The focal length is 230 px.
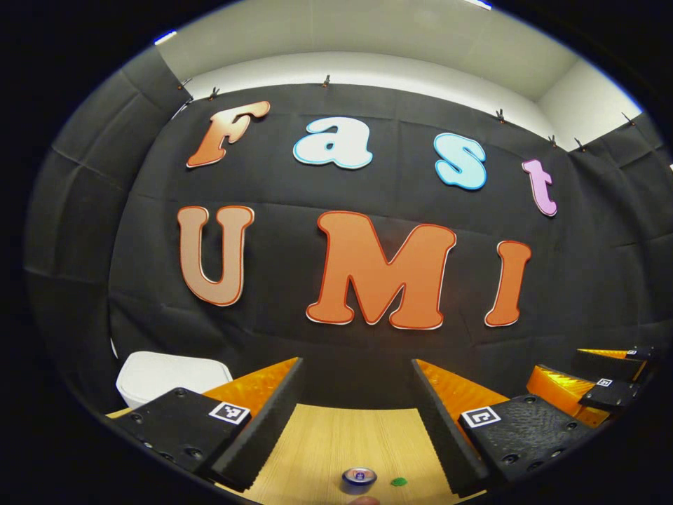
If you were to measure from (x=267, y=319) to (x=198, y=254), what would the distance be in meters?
0.345

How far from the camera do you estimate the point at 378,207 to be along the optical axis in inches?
25.20

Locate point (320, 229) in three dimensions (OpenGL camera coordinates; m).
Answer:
(-0.045, 0.076, -0.633)

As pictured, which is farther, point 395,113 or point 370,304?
point 395,113

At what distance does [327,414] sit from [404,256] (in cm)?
65.6

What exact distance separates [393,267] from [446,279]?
170 millimetres

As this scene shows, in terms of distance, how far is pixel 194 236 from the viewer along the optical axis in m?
0.672

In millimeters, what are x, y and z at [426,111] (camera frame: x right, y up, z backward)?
(351, 664, -692)

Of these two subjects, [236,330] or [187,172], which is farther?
[187,172]

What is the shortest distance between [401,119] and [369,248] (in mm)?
597

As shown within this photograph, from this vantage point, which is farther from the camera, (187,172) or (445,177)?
(187,172)

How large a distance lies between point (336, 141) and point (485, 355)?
40.44 inches

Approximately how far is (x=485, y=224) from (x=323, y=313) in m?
0.605

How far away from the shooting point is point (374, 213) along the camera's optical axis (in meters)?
0.637

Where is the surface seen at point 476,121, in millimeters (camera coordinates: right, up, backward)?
(581, 649, -665)

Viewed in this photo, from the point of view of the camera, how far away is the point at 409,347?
0.595m

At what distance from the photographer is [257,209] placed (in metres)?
0.664

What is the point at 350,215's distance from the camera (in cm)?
62.3

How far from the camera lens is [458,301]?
597mm

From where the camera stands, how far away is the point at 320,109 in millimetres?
744

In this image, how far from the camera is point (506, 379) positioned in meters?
0.583
